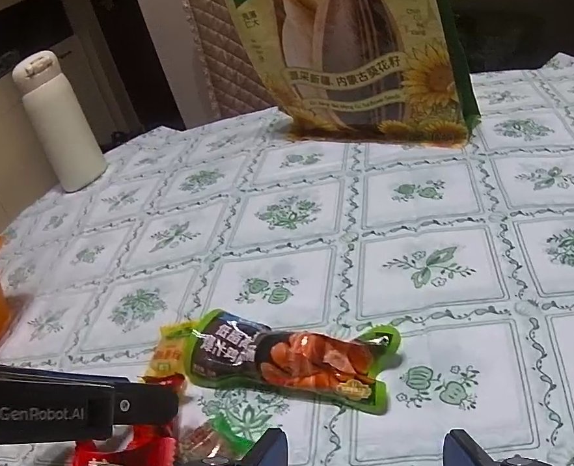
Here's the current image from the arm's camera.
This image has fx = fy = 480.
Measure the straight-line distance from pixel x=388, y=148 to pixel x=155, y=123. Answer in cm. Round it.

~311 cm

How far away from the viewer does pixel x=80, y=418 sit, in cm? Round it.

~15 cm

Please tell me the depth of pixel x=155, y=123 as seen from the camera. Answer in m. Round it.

~3.27 m

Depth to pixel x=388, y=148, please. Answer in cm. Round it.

~42 cm

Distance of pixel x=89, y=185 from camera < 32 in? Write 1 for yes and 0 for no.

1

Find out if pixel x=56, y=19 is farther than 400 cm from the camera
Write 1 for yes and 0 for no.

0

